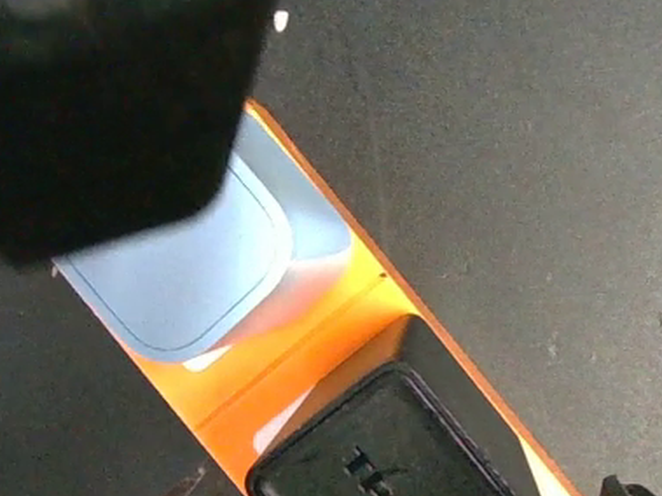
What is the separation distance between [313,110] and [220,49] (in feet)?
0.396

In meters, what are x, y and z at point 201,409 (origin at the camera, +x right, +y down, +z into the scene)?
(-0.024, 0.031, 0.133)

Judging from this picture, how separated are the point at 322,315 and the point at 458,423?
0.053 meters

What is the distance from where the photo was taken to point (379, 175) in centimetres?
15.9

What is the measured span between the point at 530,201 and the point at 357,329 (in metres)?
0.055

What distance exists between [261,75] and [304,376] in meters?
0.073

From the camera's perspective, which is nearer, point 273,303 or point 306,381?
point 273,303

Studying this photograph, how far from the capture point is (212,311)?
0.289 feet

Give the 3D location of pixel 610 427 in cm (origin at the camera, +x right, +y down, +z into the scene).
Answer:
(6.5, 4.2, 15.2)

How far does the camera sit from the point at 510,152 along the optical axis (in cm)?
15.5

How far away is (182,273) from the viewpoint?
89mm

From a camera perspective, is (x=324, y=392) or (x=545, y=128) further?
(x=545, y=128)

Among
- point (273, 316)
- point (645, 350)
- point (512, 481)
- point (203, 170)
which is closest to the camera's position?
point (203, 170)

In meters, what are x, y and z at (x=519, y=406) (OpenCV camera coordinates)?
(0.044, 0.037, 0.155)

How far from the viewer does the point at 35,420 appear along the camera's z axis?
17.2 centimetres

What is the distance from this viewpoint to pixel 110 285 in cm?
9.1

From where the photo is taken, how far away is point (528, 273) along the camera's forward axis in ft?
0.506

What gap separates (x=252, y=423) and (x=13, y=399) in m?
0.074

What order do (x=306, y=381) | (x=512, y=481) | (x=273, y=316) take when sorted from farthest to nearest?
(x=306, y=381)
(x=273, y=316)
(x=512, y=481)

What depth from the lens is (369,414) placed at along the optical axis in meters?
0.080

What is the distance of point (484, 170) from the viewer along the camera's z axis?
0.511 feet

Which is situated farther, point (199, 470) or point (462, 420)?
point (199, 470)

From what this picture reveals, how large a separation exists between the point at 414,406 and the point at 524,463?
1.19 inches
